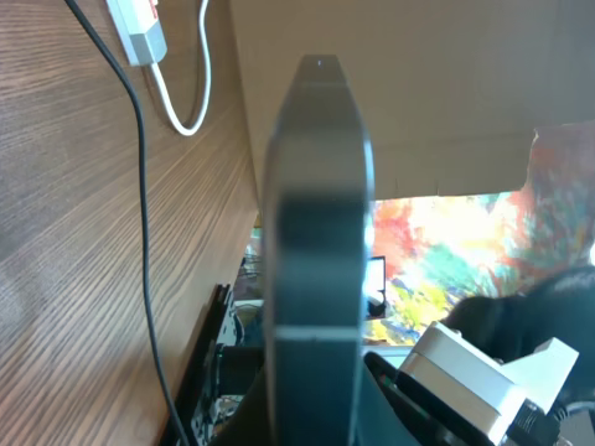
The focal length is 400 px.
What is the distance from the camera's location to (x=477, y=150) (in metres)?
0.900

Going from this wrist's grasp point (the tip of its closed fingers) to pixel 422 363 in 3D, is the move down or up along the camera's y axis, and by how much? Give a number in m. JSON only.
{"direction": "down", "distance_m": 0.020}

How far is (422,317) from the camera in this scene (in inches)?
119.21

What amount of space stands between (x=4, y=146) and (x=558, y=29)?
94.3 cm

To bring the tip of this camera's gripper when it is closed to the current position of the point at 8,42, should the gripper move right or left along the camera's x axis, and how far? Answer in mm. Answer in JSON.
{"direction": "left", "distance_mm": 178}

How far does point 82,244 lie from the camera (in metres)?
0.310

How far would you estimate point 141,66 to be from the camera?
414 mm

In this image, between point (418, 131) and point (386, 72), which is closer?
point (386, 72)

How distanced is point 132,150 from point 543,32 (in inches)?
32.47

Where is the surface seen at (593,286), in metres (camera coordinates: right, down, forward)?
(0.157, 0.034, 0.204)

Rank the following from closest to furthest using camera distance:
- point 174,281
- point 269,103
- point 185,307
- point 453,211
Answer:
point 174,281 < point 185,307 < point 269,103 < point 453,211

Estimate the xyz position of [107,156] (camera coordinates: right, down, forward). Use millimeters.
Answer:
(-162, -56, 349)

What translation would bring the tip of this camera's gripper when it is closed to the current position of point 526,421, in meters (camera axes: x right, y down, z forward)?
(0.080, 0.039, 0.047)

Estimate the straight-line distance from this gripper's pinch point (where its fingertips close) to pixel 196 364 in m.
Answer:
0.471

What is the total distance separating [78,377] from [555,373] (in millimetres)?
304

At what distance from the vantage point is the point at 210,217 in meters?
0.614

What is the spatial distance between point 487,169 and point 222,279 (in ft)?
2.164

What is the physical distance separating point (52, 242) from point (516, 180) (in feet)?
3.122

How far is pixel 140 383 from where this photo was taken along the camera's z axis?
387mm

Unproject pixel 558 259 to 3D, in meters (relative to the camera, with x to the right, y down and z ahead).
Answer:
(1.809, 0.254, 2.684)

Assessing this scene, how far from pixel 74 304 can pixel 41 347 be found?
0.041m

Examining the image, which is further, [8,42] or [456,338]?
[8,42]

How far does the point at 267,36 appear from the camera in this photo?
813mm

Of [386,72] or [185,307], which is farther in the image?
[386,72]

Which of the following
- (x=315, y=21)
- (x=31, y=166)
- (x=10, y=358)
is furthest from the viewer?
(x=315, y=21)

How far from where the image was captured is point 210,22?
652 millimetres

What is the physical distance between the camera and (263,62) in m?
0.837
